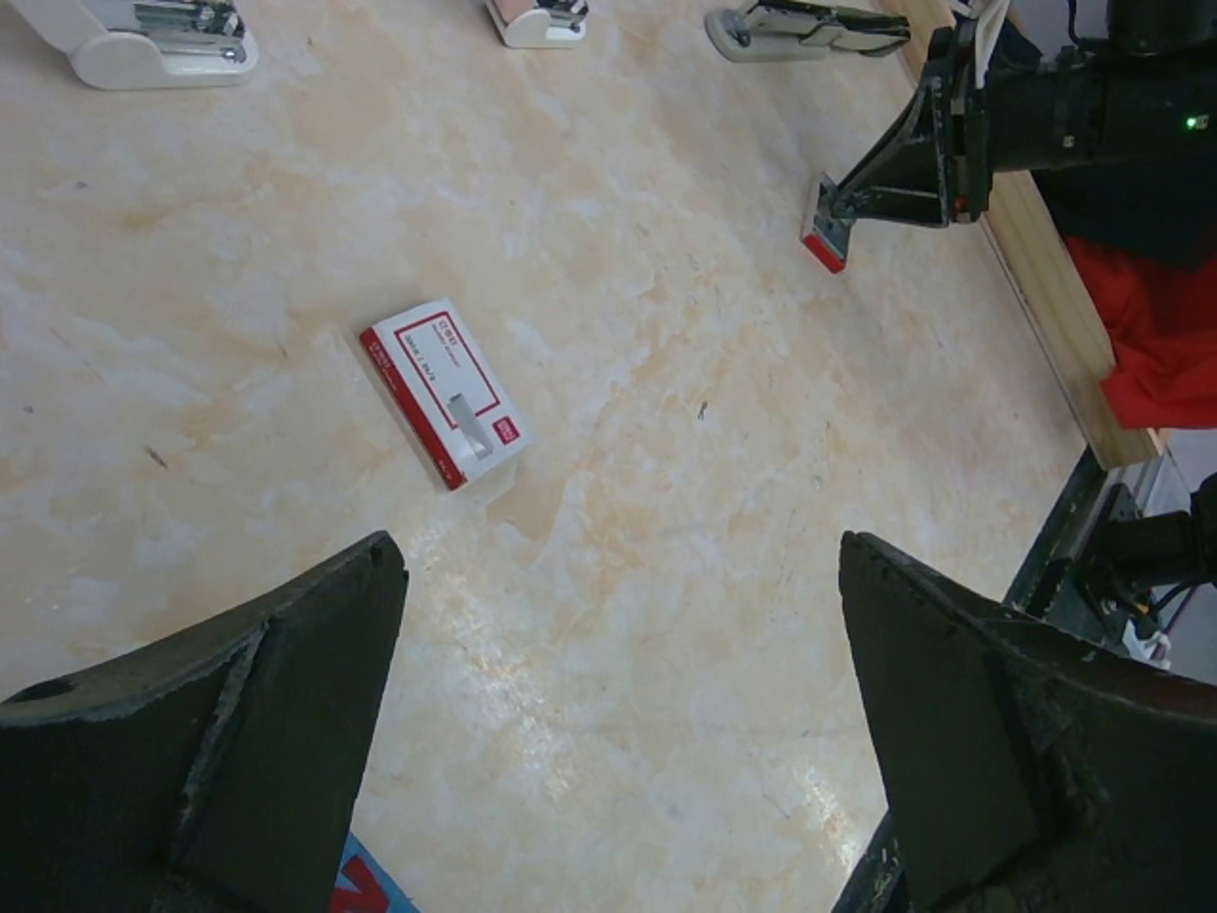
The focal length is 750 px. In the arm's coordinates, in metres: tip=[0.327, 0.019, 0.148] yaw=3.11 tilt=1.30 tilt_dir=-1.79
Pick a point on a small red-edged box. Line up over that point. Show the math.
Small red-edged box: pixel (466, 423)
Spot straight below the gripper: (399, 636)
Offset right in the picture ≈ 0.012 m
Offset up in the picture ≈ 0.080 m
Picture right, in the arm's axes = (cos(yaw), sin(yaw)) = (cos(3.11), sin(3.11)) = (-1.000, 0.032)
Picture up, in the arm's axes = (-sin(yaw), cos(yaw)) = (-0.032, -1.000)
Move = offset right * picture right + offset up * picture up = 0.012 * (-1.000, 0.032) + 0.080 * (-0.032, -1.000) = (-0.015, -0.080) m
Target = tip + move = (0.327, 0.019) + (-0.015, -0.080) = (0.312, -0.061) m
Length of the move = sqrt((-0.015)^2 + (-0.080)^2) = 0.081 m
Lined up before the move (within 0.02 m)? 0.081 >= 0.02, so no
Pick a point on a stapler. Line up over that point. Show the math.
Stapler: pixel (120, 42)
Spot straight below the gripper: (399, 636)
Offset right in the picture ≈ -0.123 m
Offset up in the picture ≈ 0.172 m
Picture right, in the arm's axes = (cos(yaw), sin(yaw)) = (cos(3.11), sin(3.11)) = (-1.000, 0.032)
Picture up, in the arm's axes = (-sin(yaw), cos(yaw)) = (-0.032, -1.000)
Move = offset right * picture right + offset up * picture up = -0.123 * (-1.000, 0.032) + 0.172 * (-0.032, -1.000) = (0.117, -0.176) m
Target = tip + move = (0.327, 0.019) + (0.117, -0.176) = (0.444, -0.157) m
Length of the move = sqrt(0.117^2 + (-0.176)^2) = 0.211 m
Lined up before the move (within 0.02 m)? 0.211 >= 0.02, so no
